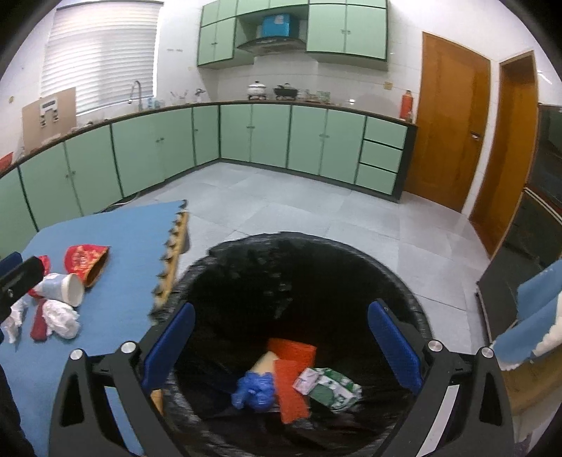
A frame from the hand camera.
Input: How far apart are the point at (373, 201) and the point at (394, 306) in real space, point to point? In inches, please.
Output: roughly 68.9 inches
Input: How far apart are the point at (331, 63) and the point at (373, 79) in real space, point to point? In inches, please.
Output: roughly 20.5 inches
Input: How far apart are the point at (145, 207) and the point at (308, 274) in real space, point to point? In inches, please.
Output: roughly 16.3 inches
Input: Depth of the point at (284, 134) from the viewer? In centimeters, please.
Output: roughly 202.6 centimeters
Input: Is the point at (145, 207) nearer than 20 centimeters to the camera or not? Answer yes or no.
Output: no
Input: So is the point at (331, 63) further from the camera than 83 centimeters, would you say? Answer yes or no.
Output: yes
